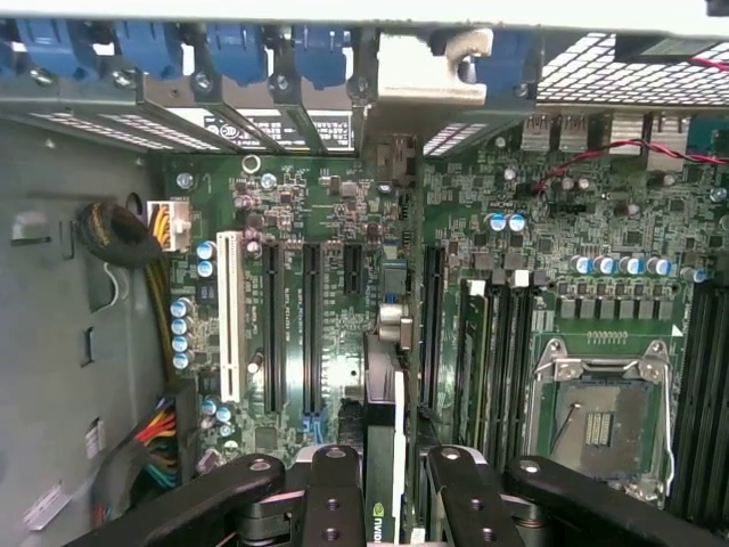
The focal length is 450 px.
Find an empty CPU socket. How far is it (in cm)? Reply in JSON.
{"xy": [598, 416], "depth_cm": 24.3}
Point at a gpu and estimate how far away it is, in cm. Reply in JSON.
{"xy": [385, 388], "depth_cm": 13.5}
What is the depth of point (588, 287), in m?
0.233
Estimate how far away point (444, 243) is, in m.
0.230
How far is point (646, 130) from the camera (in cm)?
19.6
